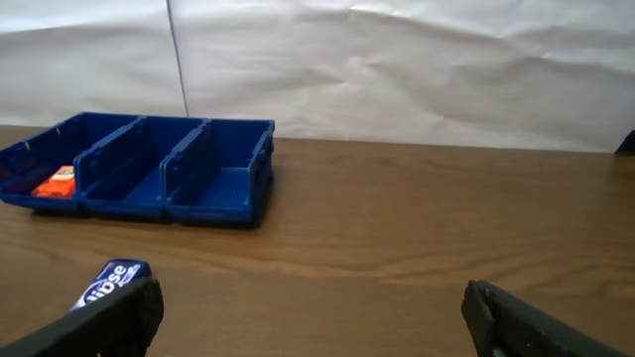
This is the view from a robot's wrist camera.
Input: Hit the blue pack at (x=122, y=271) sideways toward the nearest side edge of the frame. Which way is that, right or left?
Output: Left.
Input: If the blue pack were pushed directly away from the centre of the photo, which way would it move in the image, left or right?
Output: Left.
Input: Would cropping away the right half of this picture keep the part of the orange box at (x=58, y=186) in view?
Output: Yes.
